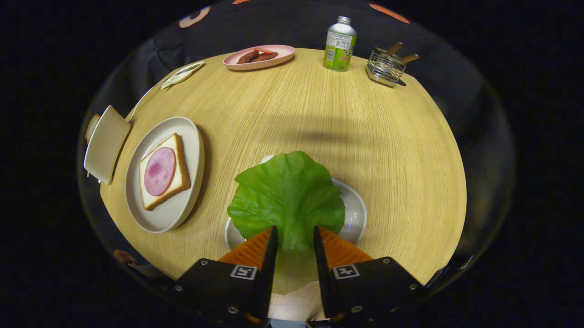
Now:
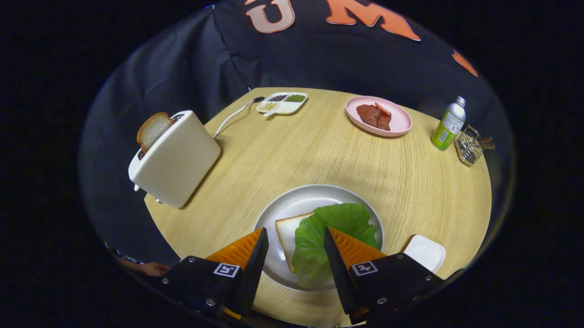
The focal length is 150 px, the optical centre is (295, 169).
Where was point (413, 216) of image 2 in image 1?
[268, 135]
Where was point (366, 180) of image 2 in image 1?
[215, 110]
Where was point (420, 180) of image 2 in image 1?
[287, 97]
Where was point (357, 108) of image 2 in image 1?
[241, 58]
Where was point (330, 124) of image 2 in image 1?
[208, 77]
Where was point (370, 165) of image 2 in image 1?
[225, 97]
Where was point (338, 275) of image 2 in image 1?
on the gripper
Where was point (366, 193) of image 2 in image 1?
[211, 122]
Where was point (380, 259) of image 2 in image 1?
on the gripper
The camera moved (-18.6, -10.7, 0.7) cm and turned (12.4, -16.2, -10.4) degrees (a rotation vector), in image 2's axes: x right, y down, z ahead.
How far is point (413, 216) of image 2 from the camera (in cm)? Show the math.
Match in image 1: (268, 135)
Lens distortion: too large to triangulate
Estimated depth ≈ 19.6 cm
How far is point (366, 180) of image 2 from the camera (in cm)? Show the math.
Match in image 1: (215, 110)
Lens distortion: too large to triangulate
Estimated depth ≈ 26.1 cm
